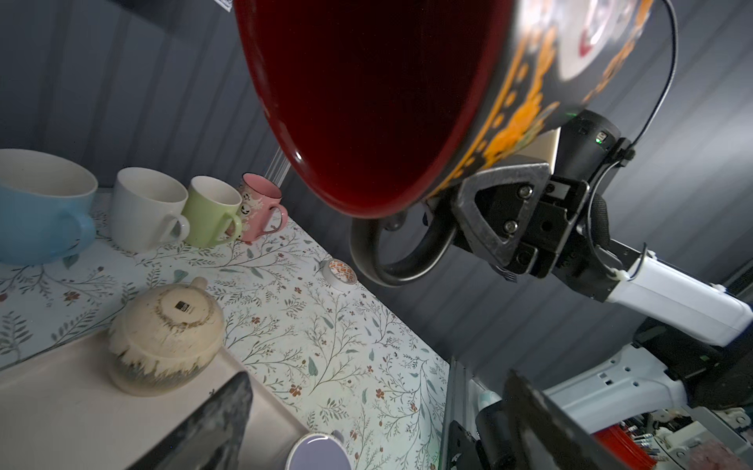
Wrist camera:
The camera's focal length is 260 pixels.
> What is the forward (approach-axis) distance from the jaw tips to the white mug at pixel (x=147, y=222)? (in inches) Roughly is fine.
11 in
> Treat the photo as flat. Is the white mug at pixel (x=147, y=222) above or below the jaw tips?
above
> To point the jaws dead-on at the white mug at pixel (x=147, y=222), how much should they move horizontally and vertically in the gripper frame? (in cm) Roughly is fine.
left 33 cm and down 7 cm
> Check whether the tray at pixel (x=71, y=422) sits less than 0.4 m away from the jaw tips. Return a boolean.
true
